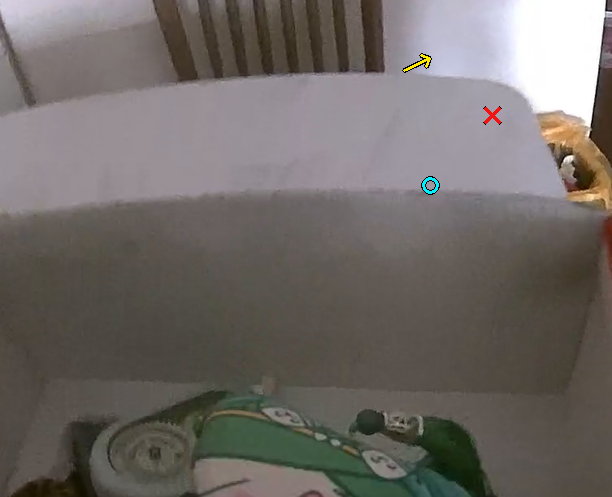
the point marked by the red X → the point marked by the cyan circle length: 11 centimetres
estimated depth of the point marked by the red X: 45 centimetres
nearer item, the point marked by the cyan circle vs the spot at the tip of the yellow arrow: The point marked by the cyan circle
